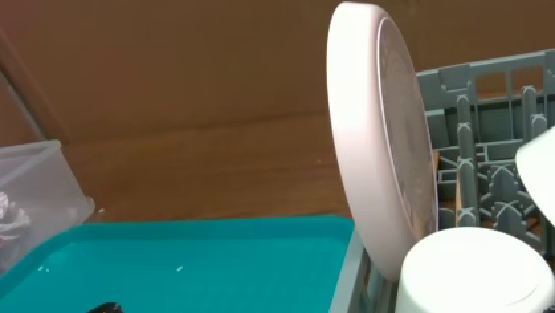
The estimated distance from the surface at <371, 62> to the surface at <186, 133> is 64 cm.
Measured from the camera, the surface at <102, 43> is 80 cm away.
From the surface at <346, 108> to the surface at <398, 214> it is 5 cm.
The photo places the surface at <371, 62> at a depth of 19 cm.
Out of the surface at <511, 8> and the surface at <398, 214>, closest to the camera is the surface at <398, 214>.
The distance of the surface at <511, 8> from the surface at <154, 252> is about 50 cm.
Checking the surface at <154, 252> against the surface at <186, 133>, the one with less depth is the surface at <154, 252>.
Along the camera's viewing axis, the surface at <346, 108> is 18 cm out.
